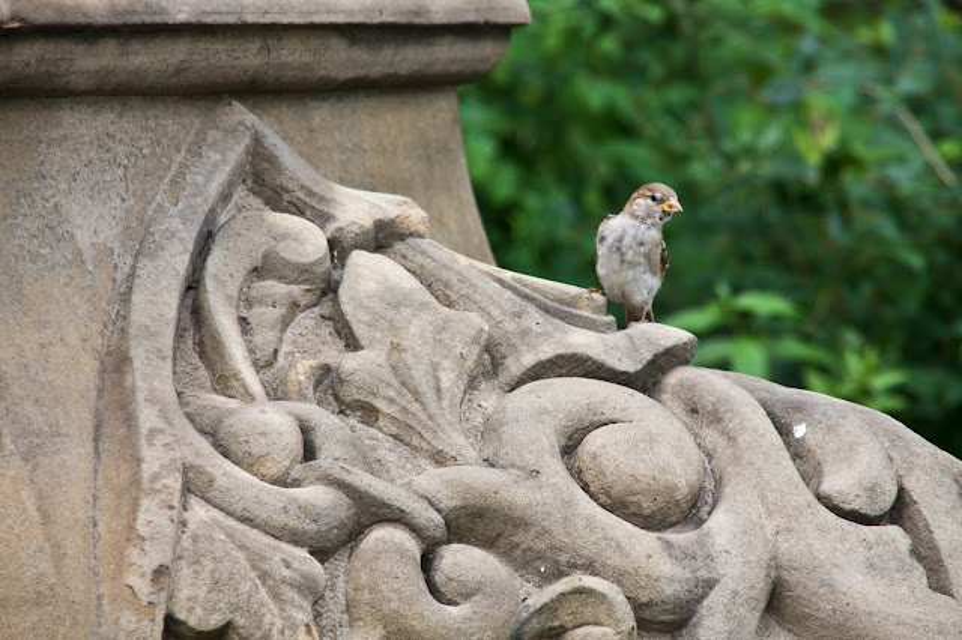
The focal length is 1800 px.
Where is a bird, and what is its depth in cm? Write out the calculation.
Position in the image: (636, 250)
Edges: (629, 325), (650, 184)
Size in pixels = sqrt((650 - 629)**2 + (325 - 184)**2) = 143 px
Actual size ~ 11.7 cm
Distance = focal length * actual size / size in pixels = 1800 * 11.7 / 143 = 147.3 cm
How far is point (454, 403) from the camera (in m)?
1.06
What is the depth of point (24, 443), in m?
0.98
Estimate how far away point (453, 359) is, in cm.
107.1
